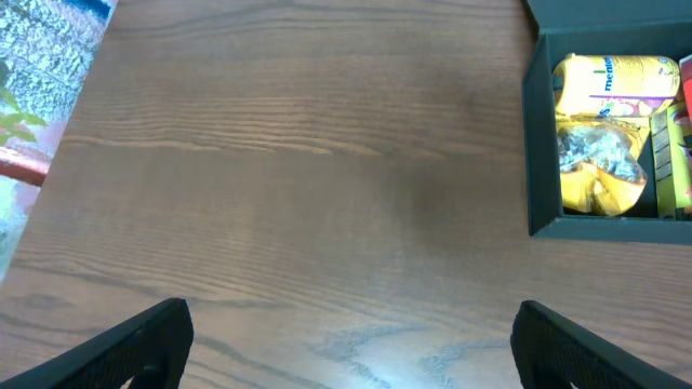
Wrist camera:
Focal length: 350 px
Operator: Along the tool's pointing axis, how far past the tip is the box at pixel [616, 27] in cm?
Robot: 27.8 centimeters.
Operator: right of the claw: the box at pixel [616, 27]? Yes or no?
Robot: Yes.
Operator: As seen by the hand camera, should the hand move up or down to line up on the box at pixel [616, 27]?
Robot: Up.
